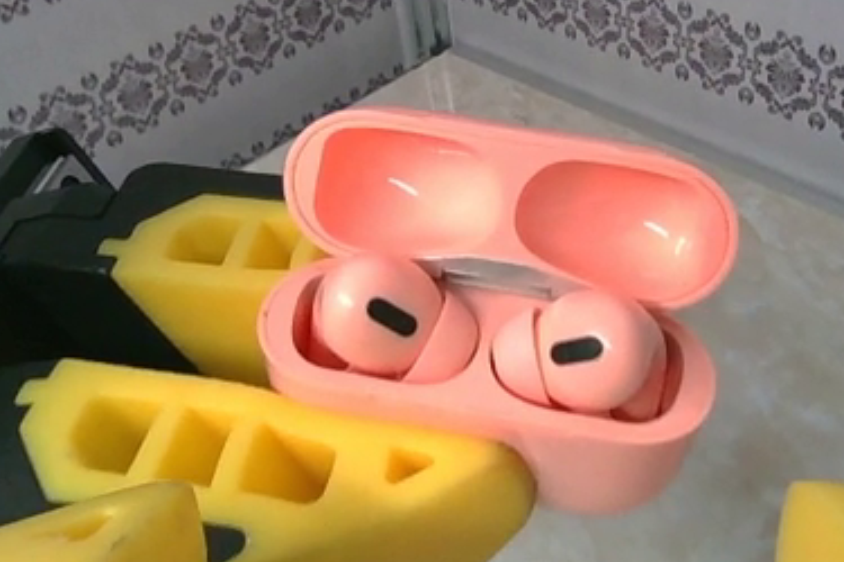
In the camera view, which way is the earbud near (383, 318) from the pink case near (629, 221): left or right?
left
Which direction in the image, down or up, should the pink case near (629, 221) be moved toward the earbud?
down
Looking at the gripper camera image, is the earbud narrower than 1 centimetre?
Nope.
